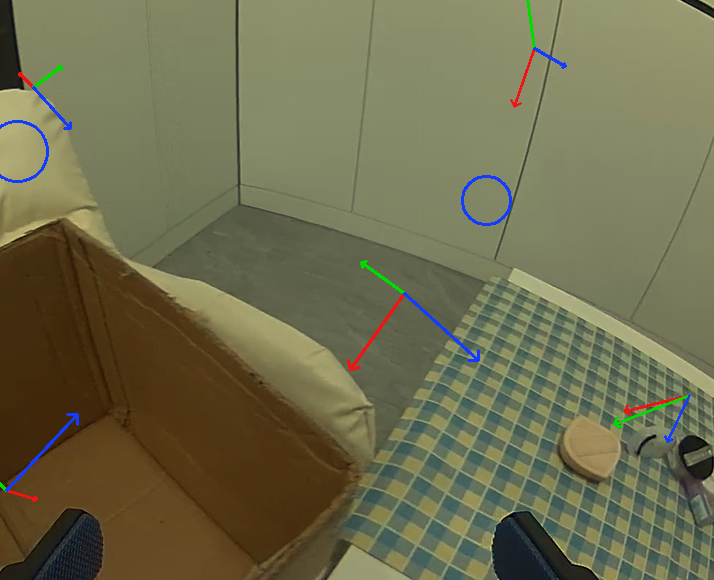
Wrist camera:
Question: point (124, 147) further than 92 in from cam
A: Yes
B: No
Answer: B: No

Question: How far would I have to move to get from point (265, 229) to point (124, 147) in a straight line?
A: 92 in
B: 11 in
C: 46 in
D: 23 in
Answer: D: 23 in

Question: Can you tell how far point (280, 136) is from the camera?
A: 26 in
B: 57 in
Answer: B: 57 in

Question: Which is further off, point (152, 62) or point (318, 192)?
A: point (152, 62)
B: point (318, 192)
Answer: B: point (318, 192)

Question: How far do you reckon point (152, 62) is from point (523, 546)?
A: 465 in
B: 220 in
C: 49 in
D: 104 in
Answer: C: 49 in

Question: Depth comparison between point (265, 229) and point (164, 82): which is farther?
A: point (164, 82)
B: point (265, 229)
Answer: B: point (265, 229)

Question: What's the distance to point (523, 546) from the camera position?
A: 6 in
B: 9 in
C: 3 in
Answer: C: 3 in

